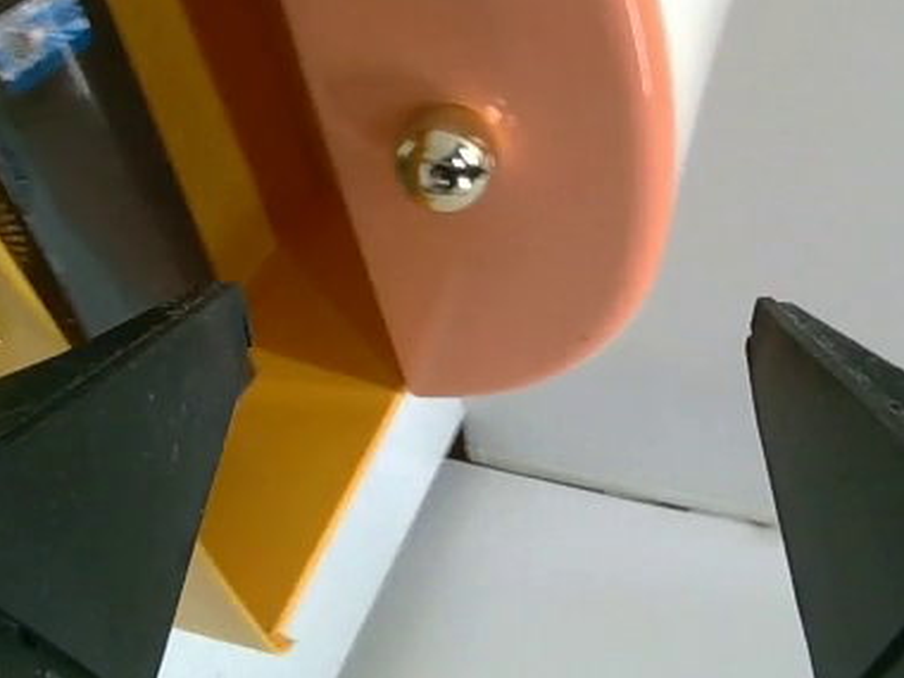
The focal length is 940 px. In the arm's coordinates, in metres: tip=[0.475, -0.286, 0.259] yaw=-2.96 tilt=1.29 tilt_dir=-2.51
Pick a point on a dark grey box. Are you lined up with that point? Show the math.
Dark grey box: pixel (29, 134)
Going straight down, the gripper lands at: (4, 228)
Error right in the image ≈ 0.009 m
Error up in the image ≈ 0.017 m
Image right, in the arm's axes = (cos(yaw), sin(yaw)) = (cos(-2.96), sin(-2.96)) = (-0.984, -0.181)
Image up, in the arm's axes = (-sin(yaw), cos(yaw)) = (0.181, -0.984)
Move = error right × image right + error up × image up = 0.009 × (-0.984, -0.181) + 0.017 × (0.181, -0.984) = (-0.006, -0.018) m
Target = tip + move = (0.475, -0.286) + (-0.006, -0.018) = (0.469, -0.304) m
Distance to move = √((-0.006)² + (-0.018)²) = 0.019 m
Lined up (within 0.02 m)? 0.019 < 0.02, so yes
